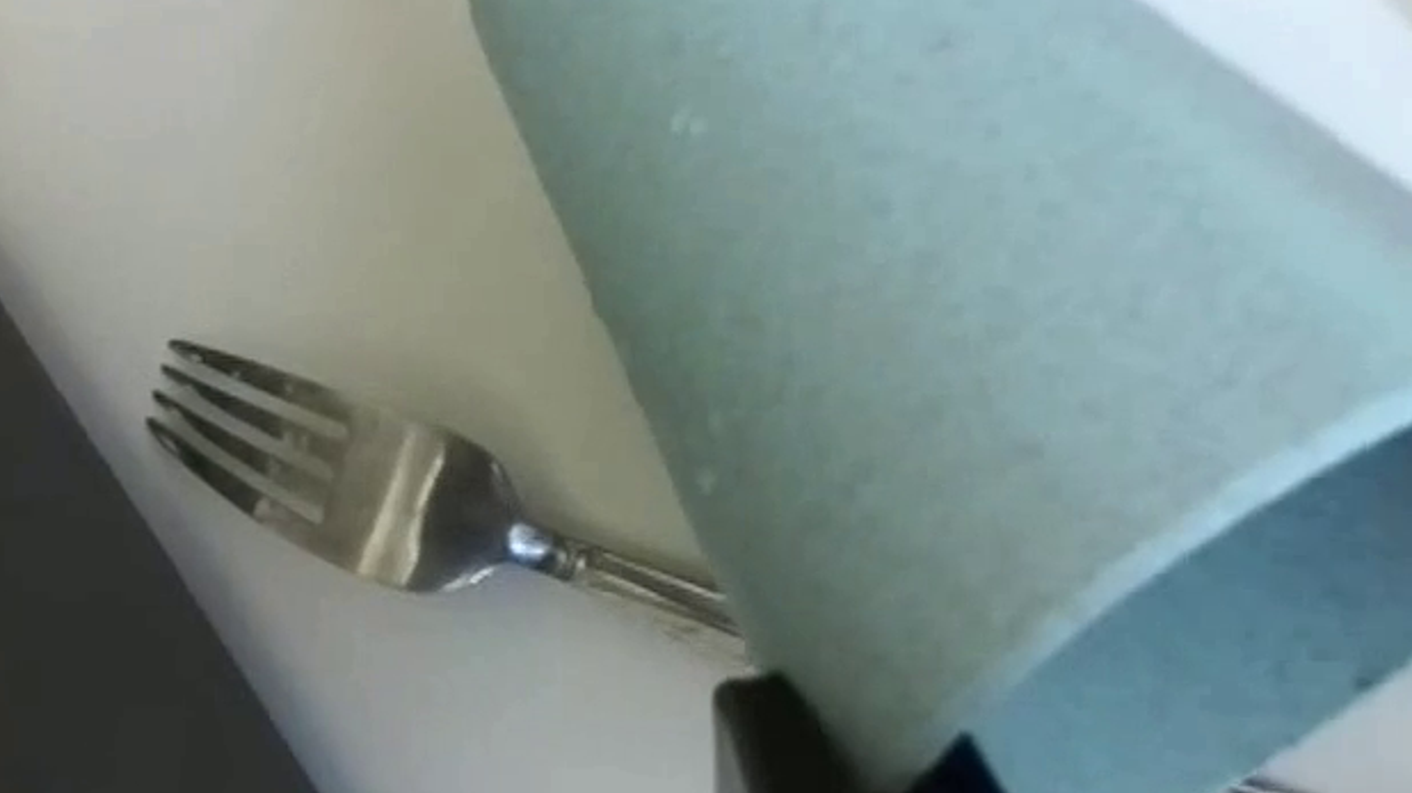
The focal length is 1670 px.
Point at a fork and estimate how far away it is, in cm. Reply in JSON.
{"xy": [357, 481], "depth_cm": 26.6}
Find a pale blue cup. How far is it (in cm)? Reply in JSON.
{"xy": [1129, 423], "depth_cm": 12.8}
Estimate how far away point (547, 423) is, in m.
0.27
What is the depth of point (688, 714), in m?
0.26
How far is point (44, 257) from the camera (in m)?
0.29
